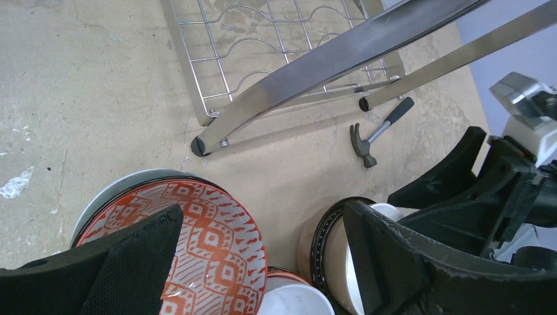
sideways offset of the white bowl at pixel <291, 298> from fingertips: 1.5 centimetres right
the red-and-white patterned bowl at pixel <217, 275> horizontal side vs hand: left
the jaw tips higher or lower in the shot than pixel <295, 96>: lower
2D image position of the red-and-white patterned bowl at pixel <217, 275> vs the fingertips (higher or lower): lower
